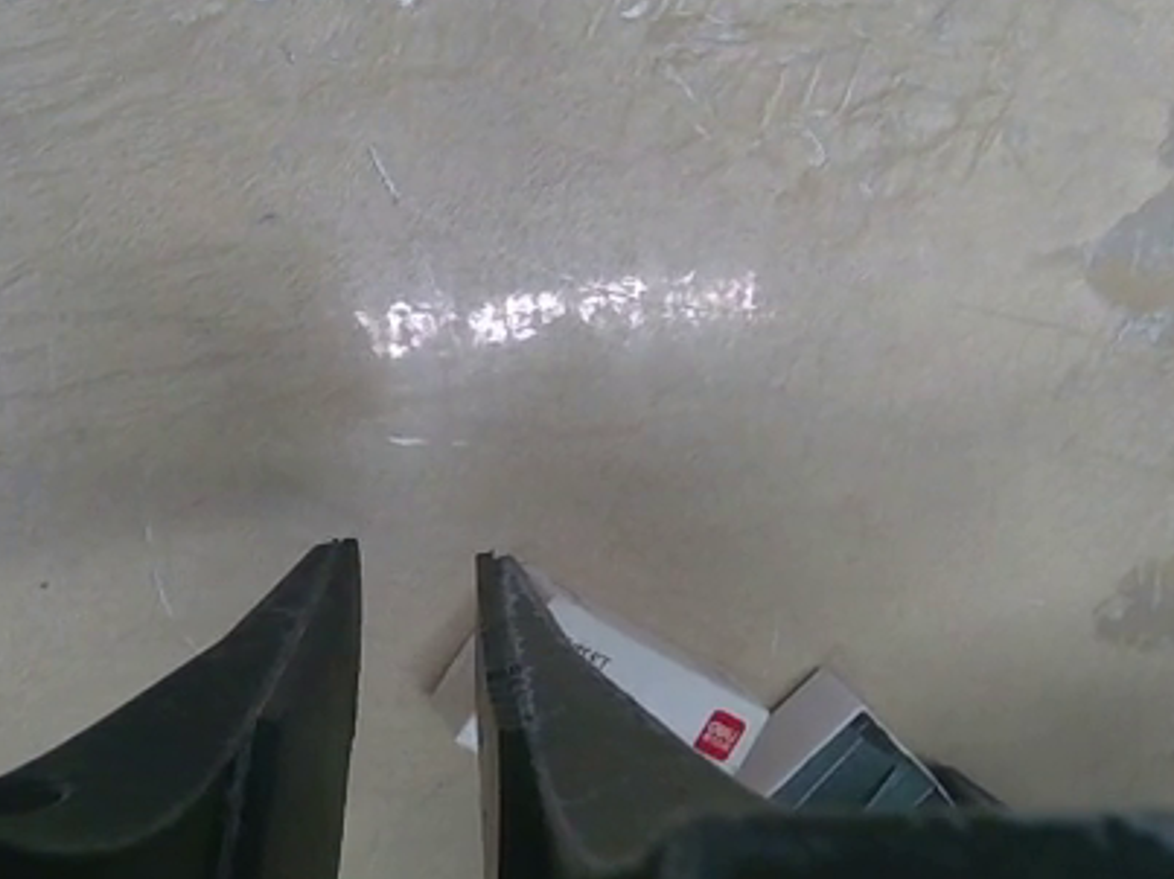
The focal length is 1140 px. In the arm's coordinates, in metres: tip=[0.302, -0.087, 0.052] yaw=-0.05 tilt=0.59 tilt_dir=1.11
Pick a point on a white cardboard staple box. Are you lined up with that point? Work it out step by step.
White cardboard staple box: pixel (715, 717)
Going straight down, the gripper lands at: (361, 460)
Offset right in the image ≈ 0.061 m
Offset up in the image ≈ -0.050 m
Image right, in the arm's axes = (cos(yaw), sin(yaw)) = (cos(-0.05), sin(-0.05)) = (0.999, -0.050)
Image up, in the arm's axes = (-sin(yaw), cos(yaw)) = (0.050, 0.999)
Move = offset right * image right + offset up * image up = 0.061 * (0.999, -0.050) + (-0.050) * (0.050, 0.999) = (0.058, -0.053) m
Goal = tip + move = (0.302, -0.087) + (0.058, -0.053) = (0.360, -0.140) m
Length of the move = sqrt(0.058^2 + (-0.053)^2) = 0.079 m
Lined up (within 0.02 m)? 0.079 >= 0.02, so no
